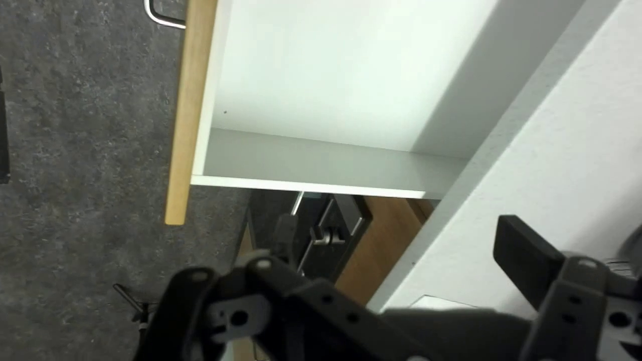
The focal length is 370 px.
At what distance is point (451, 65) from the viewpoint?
19.05 inches

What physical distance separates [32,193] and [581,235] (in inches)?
59.80

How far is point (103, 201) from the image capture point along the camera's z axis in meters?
1.33

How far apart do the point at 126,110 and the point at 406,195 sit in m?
0.99

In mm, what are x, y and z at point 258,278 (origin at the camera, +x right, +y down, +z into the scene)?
(-19, 29, 109)

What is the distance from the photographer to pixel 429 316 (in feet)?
0.31

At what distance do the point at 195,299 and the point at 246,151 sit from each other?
35.3 centimetres

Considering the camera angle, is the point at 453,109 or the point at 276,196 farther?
the point at 276,196

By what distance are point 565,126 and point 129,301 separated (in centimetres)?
176.8

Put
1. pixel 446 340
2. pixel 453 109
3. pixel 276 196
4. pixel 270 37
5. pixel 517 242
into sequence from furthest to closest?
pixel 276 196 → pixel 453 109 → pixel 270 37 → pixel 517 242 → pixel 446 340

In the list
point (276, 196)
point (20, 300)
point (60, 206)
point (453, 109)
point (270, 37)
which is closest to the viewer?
point (270, 37)

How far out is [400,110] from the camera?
0.51 m

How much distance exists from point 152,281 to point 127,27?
1134 mm

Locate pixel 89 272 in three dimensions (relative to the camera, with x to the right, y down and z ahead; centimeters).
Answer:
(-97.5, 38.2, 154.0)

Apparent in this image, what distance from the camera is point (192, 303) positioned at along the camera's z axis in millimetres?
96

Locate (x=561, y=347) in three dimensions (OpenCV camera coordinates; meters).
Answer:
(0.048, 0.033, 0.074)

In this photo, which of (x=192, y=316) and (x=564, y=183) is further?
(x=564, y=183)

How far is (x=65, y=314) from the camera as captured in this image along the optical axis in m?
1.67

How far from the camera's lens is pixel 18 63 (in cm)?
97.9

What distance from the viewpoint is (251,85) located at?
1.417 feet

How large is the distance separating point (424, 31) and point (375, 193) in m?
0.21

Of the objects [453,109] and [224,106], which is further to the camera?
[453,109]

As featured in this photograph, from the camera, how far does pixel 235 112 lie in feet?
1.47
